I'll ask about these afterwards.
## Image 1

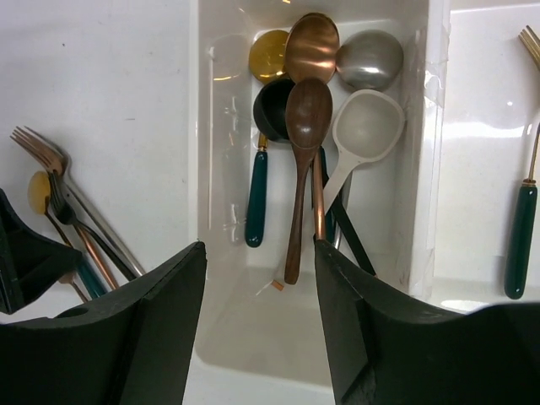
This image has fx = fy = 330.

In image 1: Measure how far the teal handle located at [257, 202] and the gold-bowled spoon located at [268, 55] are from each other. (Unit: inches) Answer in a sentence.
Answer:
The straight-line distance between the teal handle located at [257, 202] and the gold-bowled spoon located at [268, 55] is 4.8 inches.
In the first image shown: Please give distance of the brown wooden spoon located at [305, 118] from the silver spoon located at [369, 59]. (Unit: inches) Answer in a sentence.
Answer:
A string stretched from the brown wooden spoon located at [305, 118] to the silver spoon located at [369, 59] would measure 2.8 inches.
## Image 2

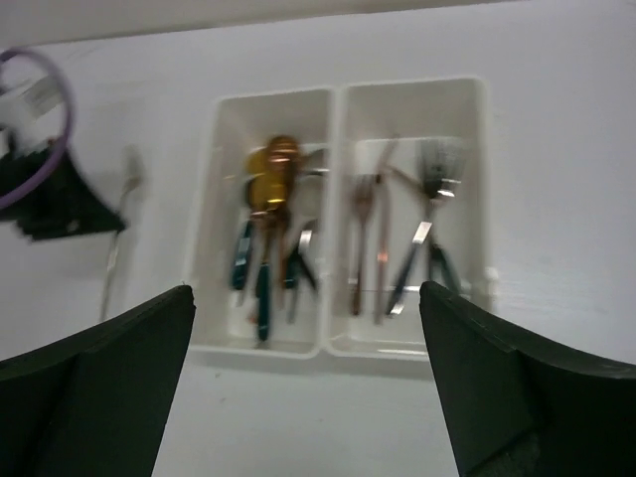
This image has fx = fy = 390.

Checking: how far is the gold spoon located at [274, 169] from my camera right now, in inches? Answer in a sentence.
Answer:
By my estimate, the gold spoon located at [274, 169] is 17.9 inches from the camera.
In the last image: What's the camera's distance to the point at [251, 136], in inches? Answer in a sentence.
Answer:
The distance from the camera to the point at [251, 136] is 19.2 inches.
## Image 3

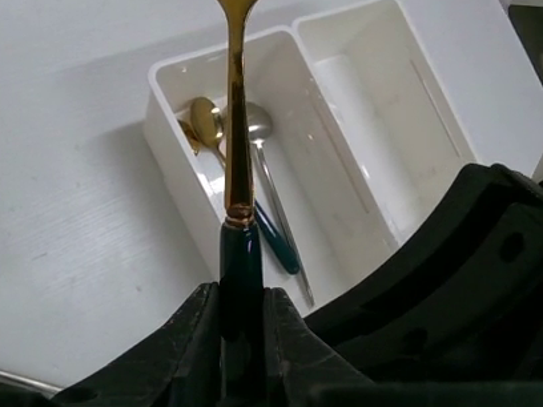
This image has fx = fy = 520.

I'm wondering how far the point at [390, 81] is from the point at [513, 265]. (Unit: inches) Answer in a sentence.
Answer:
Taking depth into account, the point at [513, 265] and the point at [390, 81] are 18.7 inches apart.
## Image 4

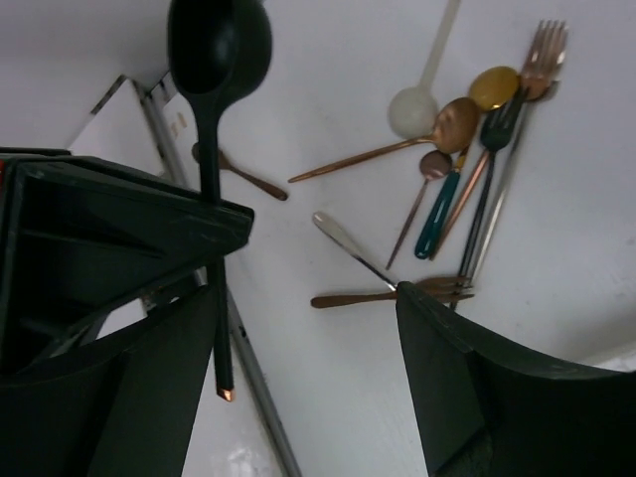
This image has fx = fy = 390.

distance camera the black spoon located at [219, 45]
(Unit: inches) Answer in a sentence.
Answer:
The camera depth at the black spoon located at [219, 45] is 6.2 inches.
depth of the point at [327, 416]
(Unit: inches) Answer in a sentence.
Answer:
The depth of the point at [327, 416] is 15.7 inches.
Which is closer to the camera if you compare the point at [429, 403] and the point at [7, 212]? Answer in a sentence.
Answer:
Of the point at [429, 403] and the point at [7, 212], the shallower in depth is the point at [429, 403].
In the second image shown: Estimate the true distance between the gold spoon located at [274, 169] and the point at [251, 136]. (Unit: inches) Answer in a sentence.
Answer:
The point at [251, 136] lies at a distance from the gold spoon located at [274, 169] of about 2.7 inches.
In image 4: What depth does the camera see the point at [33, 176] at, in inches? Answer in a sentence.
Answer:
The point at [33, 176] has a depth from the camera of 5.3 inches.
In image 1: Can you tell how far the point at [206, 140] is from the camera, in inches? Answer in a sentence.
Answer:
The point at [206, 140] appears at a camera distance of 8.6 inches.
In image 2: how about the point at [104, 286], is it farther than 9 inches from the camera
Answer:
Yes.
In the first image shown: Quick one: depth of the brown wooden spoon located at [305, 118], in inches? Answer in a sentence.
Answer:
In camera coordinates, the brown wooden spoon located at [305, 118] has a depth of 9.1 inches.
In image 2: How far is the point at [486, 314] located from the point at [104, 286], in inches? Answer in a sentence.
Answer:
distance from the point at [486, 314] to the point at [104, 286] is roughly 20.2 inches
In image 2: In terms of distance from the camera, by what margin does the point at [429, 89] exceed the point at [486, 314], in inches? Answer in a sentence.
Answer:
Relative to the point at [486, 314], the point at [429, 89] is further back by 10.9 inches.
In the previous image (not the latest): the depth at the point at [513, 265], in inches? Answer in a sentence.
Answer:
From the lens, the point at [513, 265] is about 4.8 inches away.
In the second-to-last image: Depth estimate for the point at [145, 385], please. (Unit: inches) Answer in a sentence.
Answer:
The point at [145, 385] lies at roughly 3.0 inches from the camera.
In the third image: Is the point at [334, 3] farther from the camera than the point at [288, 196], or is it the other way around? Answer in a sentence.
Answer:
Looking at the point at [334, 3] and the point at [288, 196], the one further back is the point at [334, 3].
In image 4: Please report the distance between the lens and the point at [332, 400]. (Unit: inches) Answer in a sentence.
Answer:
The point at [332, 400] has a depth from the camera of 15.7 inches.
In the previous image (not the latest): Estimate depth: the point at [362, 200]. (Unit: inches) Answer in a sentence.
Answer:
The camera sees the point at [362, 200] at a depth of 18.1 inches.
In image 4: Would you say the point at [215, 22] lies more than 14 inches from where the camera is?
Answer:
No.
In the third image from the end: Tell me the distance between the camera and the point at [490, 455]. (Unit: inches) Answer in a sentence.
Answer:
From where the picture was taken, the point at [490, 455] is about 3.5 inches away.
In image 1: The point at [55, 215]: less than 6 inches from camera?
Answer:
No.
